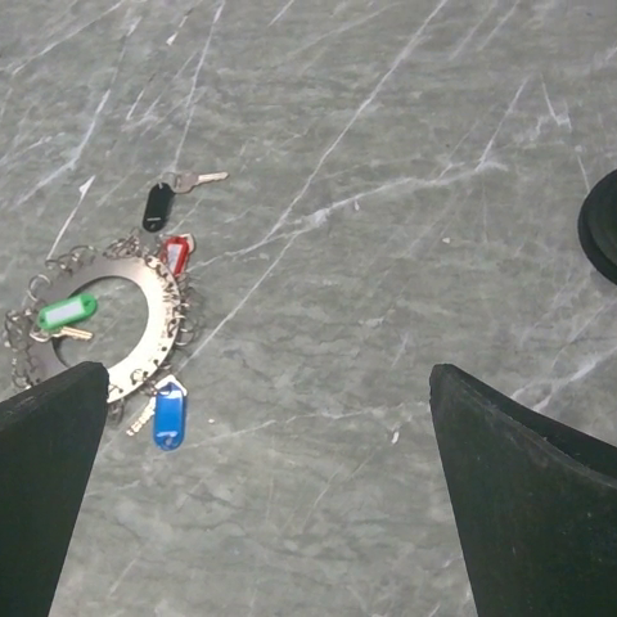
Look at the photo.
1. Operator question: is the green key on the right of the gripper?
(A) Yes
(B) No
B
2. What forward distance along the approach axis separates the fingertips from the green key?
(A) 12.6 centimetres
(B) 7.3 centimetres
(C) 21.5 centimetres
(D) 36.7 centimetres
C
